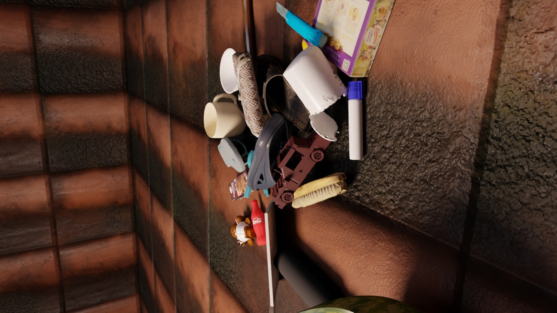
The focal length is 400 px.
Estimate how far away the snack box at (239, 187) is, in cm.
111.8
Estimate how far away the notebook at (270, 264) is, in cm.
94.4
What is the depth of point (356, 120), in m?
0.68
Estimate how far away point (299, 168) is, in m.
0.74
